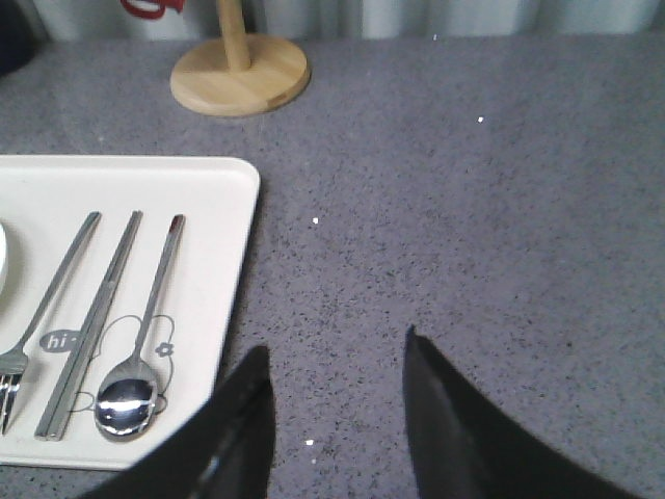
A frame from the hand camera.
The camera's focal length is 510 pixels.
From the lens, pixel (46, 410) is about 12 inches away.
Measured from the camera, the farther of pixel (70, 308) and pixel (288, 125) is pixel (288, 125).
In this photo, of pixel (264, 206) and pixel (563, 431), the one closer to the camera is pixel (563, 431).
In the real scene, pixel (46, 410) and pixel (288, 125) are separated by 13 inches, point to point.
The depth at pixel (596, 374) is 13 inches.
From the viewpoint of this photo, pixel (329, 208) is 17 inches away.
Measured point to point, pixel (596, 374) and pixel (70, 308) are 14 inches apart.
